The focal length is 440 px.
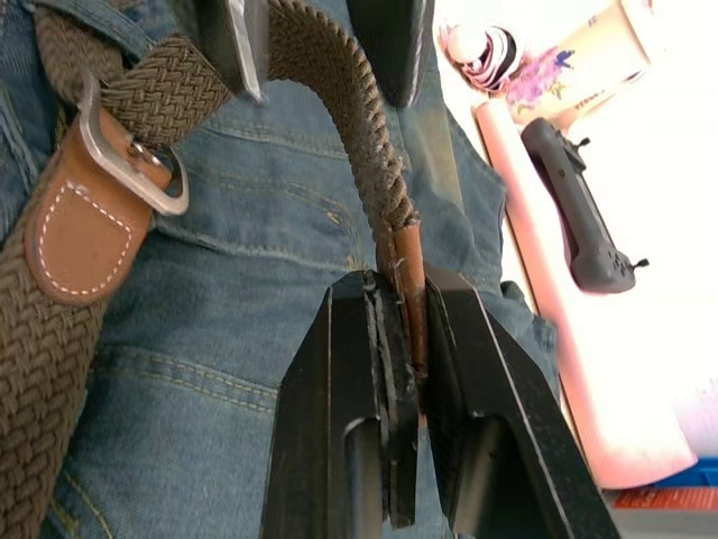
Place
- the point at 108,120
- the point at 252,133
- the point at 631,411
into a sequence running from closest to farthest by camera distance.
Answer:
the point at 108,120 → the point at 252,133 → the point at 631,411

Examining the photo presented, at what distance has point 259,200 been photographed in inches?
8.34

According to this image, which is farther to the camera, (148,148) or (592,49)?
(592,49)

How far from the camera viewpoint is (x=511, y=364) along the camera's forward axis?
0.211 ft

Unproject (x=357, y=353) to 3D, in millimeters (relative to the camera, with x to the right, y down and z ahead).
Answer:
(0, 13, 65)

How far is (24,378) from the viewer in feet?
0.320

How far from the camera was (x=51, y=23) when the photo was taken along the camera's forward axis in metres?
0.136

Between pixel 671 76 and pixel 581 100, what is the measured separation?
0.093 metres

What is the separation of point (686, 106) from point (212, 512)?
59.8 cm

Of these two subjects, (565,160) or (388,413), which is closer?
(388,413)

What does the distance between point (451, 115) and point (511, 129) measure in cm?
10.5

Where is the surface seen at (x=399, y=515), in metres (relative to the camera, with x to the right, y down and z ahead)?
(0.007, 0.040, 0.070)

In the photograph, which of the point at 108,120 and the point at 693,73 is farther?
the point at 693,73

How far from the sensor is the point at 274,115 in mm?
243

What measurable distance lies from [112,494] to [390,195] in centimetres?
12.6

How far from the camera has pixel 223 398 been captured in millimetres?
169

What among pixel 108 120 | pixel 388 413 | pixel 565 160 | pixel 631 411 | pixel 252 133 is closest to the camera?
pixel 388 413

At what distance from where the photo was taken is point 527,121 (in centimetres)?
56.2

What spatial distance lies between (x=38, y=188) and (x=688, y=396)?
22.65 inches

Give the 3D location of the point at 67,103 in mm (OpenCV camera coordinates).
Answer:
(-86, -48, 129)

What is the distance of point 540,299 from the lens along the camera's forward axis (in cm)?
44.0

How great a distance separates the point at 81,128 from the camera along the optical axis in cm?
11.5

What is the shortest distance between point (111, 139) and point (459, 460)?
0.398ft
